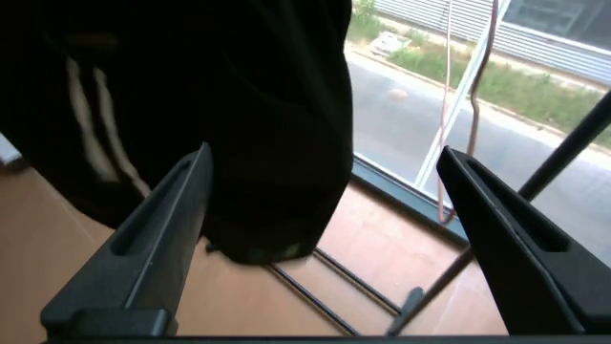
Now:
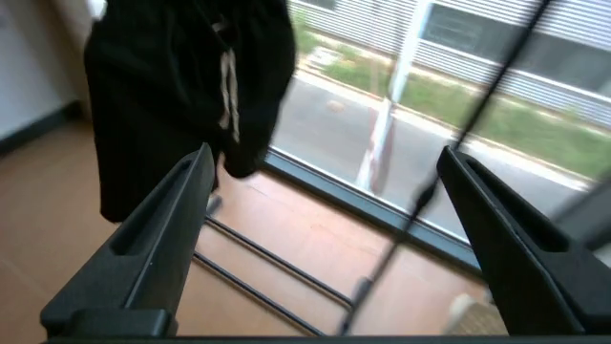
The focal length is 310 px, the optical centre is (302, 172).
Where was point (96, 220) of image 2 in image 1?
hidden
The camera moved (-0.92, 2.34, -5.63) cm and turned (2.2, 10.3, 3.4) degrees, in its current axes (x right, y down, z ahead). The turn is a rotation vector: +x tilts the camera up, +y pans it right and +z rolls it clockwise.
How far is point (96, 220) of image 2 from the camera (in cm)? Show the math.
Same point in image 1: hidden, so can't triangulate
Depth by eye ~ 138.5 cm
